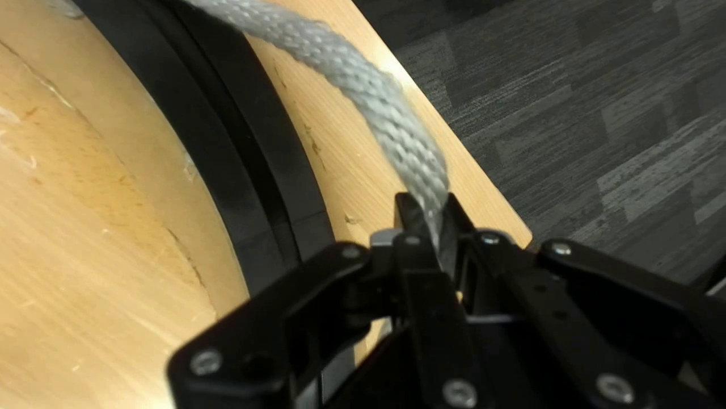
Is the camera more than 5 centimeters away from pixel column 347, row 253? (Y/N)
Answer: Y
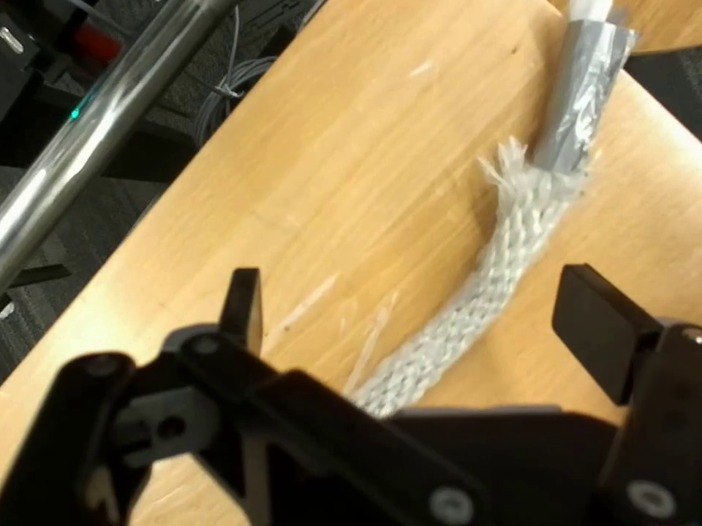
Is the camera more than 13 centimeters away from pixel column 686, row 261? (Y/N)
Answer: Y
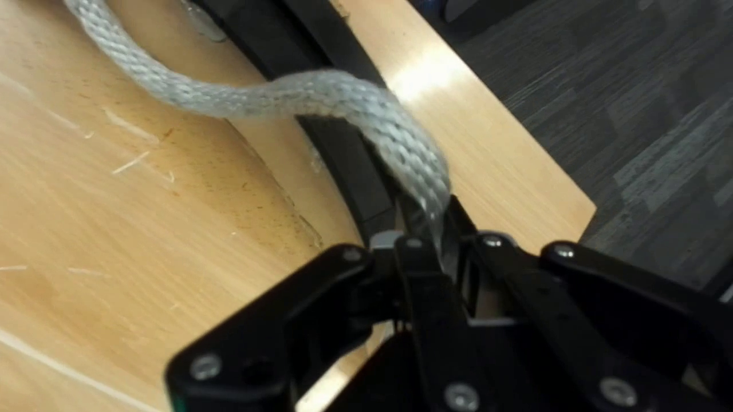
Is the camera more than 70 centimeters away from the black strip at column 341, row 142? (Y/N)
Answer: N
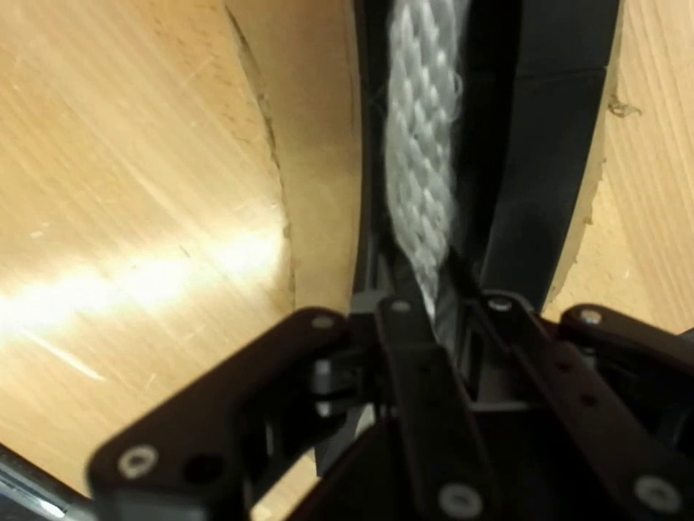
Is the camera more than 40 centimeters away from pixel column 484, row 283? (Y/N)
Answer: N
